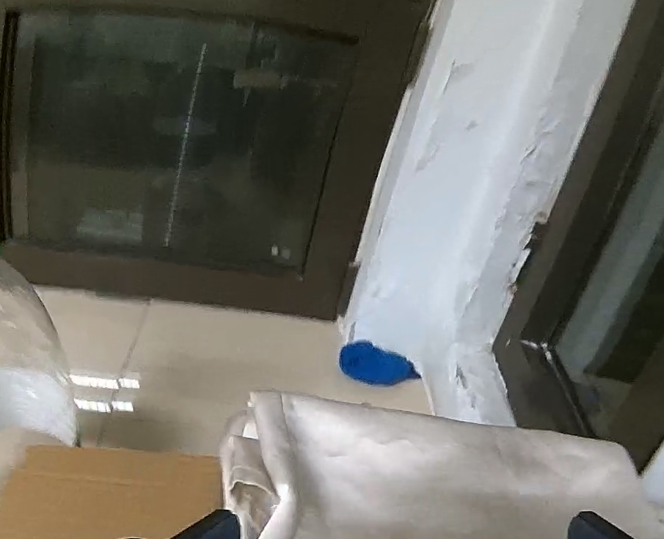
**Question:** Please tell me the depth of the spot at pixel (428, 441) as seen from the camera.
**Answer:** 280 millimetres

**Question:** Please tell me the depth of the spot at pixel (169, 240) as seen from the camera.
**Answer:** 964 millimetres

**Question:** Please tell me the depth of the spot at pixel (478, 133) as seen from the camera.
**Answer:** 781 millimetres

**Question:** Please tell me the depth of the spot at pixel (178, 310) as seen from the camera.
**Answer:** 966 millimetres

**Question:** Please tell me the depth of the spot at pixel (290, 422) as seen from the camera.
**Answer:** 275 millimetres

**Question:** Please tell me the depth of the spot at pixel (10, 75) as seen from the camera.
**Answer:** 796 millimetres

